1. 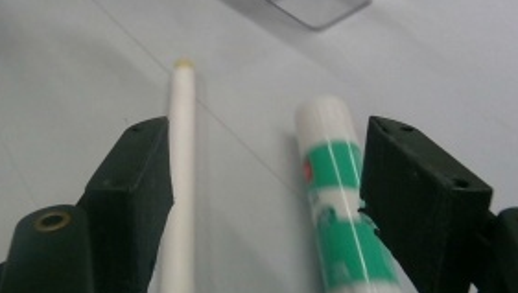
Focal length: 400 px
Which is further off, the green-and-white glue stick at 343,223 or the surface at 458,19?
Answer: The surface at 458,19
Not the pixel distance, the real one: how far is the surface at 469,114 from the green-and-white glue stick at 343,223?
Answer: 110 millimeters
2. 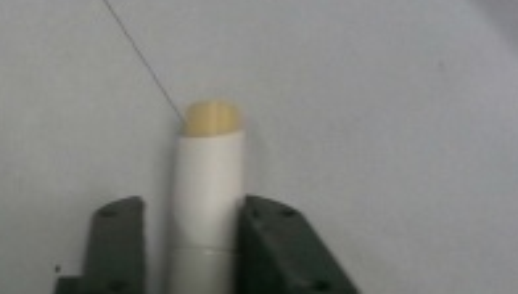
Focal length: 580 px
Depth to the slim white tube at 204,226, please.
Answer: 89 millimeters
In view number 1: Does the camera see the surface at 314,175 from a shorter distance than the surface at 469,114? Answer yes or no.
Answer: Yes
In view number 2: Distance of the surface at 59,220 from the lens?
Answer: 107 millimeters
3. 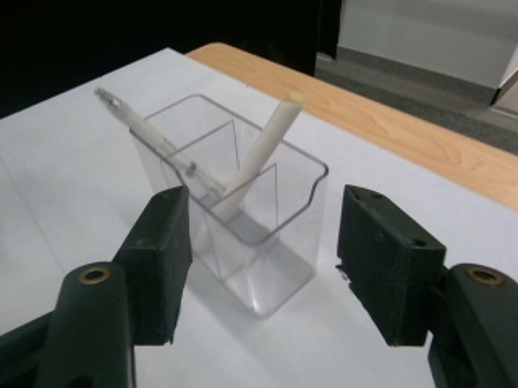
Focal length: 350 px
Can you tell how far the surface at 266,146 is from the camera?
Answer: 208 millimeters
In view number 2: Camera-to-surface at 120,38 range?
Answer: 122 millimeters
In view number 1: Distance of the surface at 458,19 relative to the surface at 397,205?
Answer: 217 millimeters
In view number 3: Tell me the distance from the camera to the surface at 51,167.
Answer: 369 millimeters
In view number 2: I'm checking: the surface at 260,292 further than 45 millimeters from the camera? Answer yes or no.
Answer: Yes
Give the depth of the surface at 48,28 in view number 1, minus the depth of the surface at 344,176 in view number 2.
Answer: 122 millimeters
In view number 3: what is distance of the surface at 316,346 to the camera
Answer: 223 millimeters
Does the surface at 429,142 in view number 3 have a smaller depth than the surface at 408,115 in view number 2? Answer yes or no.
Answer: No
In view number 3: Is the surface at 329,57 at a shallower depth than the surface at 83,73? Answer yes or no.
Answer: No
